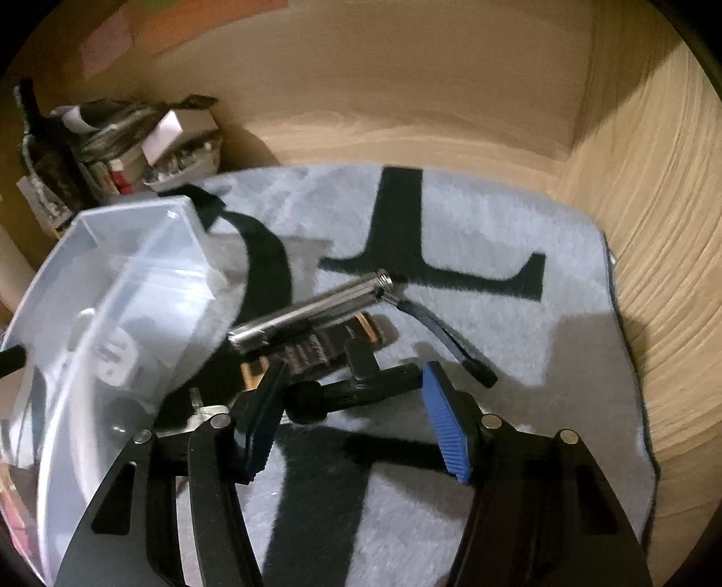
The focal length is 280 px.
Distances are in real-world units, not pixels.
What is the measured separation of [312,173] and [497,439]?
0.910 ft

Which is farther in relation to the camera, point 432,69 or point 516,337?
point 432,69

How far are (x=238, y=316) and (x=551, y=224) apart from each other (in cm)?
25.8

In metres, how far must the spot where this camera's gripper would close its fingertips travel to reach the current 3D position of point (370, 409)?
0.023

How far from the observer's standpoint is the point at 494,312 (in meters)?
0.165

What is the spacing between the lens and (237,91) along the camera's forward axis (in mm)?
243

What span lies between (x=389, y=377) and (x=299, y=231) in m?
0.148

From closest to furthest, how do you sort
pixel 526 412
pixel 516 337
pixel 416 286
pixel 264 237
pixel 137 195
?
pixel 526 412 < pixel 516 337 < pixel 416 286 < pixel 264 237 < pixel 137 195

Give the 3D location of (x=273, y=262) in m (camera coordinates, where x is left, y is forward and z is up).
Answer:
(0.060, 0.201, 0.028)

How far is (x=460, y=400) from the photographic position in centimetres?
8.6

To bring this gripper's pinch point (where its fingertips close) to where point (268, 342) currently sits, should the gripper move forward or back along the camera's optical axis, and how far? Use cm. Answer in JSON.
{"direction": "forward", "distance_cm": 2.4}

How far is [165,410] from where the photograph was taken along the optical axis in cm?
13.5

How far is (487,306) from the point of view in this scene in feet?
0.549

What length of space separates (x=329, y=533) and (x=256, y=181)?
30.7 centimetres

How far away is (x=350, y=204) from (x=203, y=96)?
9.21 inches

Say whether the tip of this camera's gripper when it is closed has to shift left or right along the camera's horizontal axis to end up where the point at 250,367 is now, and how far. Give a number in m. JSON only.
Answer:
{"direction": "left", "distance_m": 0.057}

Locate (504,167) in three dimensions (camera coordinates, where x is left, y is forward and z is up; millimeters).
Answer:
(-176, 263, 153)

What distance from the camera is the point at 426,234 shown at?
209 mm

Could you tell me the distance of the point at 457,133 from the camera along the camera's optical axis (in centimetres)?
25.0

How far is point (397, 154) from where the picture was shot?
287mm

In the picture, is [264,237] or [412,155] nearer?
[264,237]

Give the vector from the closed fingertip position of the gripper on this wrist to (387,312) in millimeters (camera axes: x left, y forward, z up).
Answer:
(-20, 41, 28)

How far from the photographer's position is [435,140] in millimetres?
264

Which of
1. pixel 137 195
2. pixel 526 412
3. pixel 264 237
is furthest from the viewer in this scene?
pixel 137 195

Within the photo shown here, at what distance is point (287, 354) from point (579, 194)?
31.7 cm

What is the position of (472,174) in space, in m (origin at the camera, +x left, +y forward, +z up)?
(-0.140, 0.282, 0.147)

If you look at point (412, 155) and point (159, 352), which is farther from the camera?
point (412, 155)
